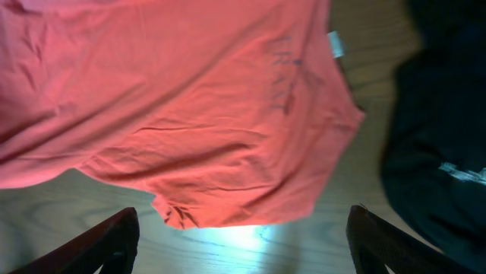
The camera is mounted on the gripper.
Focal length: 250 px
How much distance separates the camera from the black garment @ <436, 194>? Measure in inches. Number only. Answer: 12.3
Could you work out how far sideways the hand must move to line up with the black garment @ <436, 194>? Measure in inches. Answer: 9.8 to the right
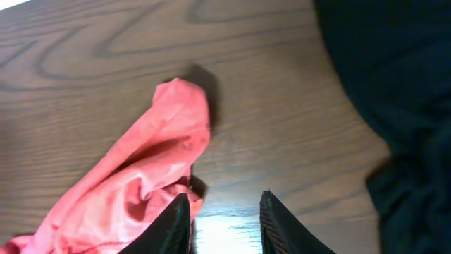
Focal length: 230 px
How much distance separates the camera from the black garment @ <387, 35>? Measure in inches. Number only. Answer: 9.0
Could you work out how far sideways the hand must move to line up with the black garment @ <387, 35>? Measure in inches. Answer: 6.5 to the right
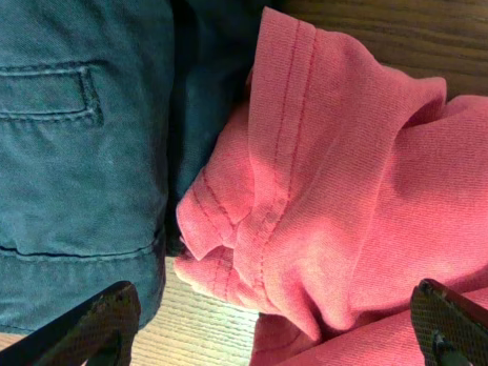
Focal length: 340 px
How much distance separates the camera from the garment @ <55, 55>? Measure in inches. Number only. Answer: 3.4
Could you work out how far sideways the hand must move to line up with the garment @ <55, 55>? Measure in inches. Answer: 2.2 to the left
